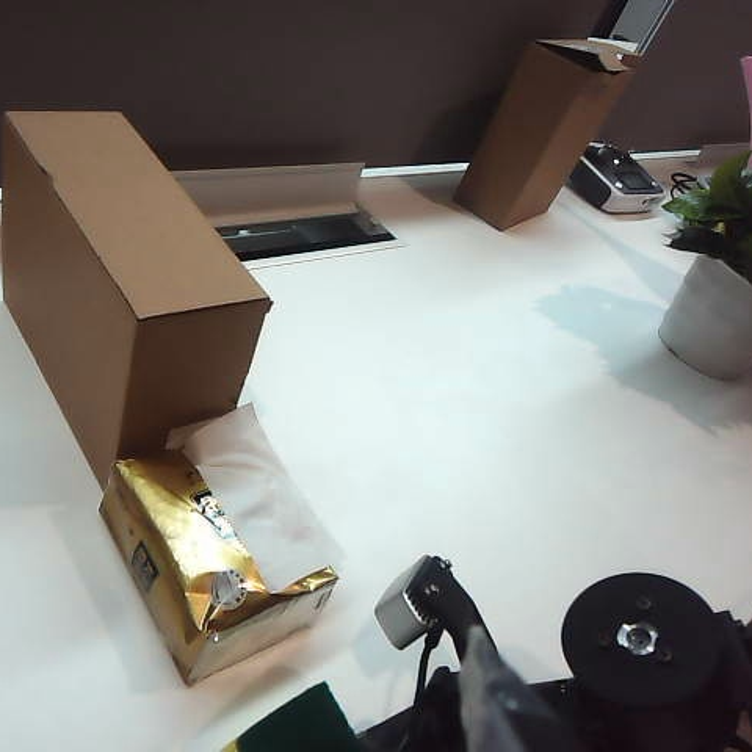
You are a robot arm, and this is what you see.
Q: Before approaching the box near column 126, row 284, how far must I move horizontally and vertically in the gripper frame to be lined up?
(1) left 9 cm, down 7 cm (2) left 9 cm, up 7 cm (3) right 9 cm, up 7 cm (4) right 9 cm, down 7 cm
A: 1
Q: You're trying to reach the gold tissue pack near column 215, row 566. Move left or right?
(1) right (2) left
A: 2
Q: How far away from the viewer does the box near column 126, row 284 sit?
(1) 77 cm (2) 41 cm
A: 2
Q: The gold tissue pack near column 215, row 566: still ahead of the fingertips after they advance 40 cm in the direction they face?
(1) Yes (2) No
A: 2
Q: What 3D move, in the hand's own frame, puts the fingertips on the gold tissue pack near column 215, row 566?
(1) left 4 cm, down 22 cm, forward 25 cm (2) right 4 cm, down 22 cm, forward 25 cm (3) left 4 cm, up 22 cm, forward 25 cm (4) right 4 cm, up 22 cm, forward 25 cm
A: 1
